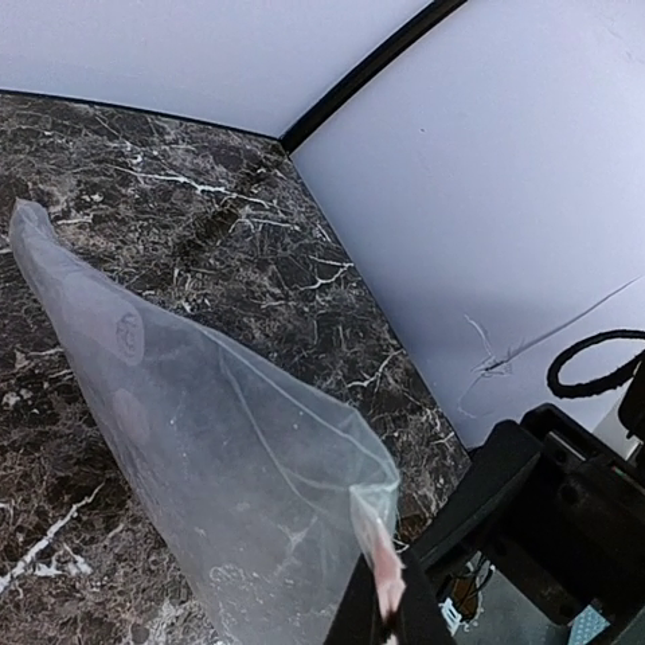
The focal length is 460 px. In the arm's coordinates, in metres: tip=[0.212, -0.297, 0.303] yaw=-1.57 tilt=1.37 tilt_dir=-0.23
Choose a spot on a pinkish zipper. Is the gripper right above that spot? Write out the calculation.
Pinkish zipper: pixel (387, 571)
Going straight down, the gripper lands at: (73, 619)
Error right in the image ≈ -0.013 m, after correcting for the viewing angle (in raw pixels, the point is right of the landing spot)
Error up in the image ≈ -0.007 m, after correcting for the viewing angle (in raw pixels, the point is above the landing spot)
Image right, in the arm's axes = (cos(yaw), sin(yaw)) = (cos(-1.57), sin(-1.57)) = (0.001, -1.000)
Image up, in the arm's axes = (-sin(yaw), cos(yaw)) = (1.000, 0.001)
Move = error right × image right + error up × image up = -0.013 × (0.001, -1.000) + (-0.007) × (1.000, 0.001) = (-0.007, 0.013) m
New position = tip + move = (0.212, -0.297) + (-0.007, 0.013) = (0.205, -0.284) m
Length of the move = √((-0.007)² + 0.013²) = 0.015 m
Lined up (within 0.02 m)? 0.015 < 0.02, so yes
